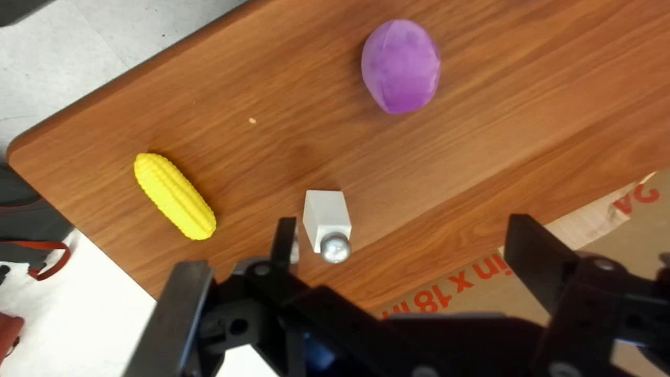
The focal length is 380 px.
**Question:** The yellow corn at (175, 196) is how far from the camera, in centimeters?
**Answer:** 31 cm.

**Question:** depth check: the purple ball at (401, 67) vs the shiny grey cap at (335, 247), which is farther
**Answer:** The shiny grey cap.

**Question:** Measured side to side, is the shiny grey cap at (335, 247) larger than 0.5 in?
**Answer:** Yes.

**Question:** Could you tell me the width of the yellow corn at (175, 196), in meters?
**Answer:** 0.03 m.

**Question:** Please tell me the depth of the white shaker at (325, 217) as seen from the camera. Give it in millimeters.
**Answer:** 326 mm.

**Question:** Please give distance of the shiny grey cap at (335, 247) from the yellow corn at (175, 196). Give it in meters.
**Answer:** 0.14 m.

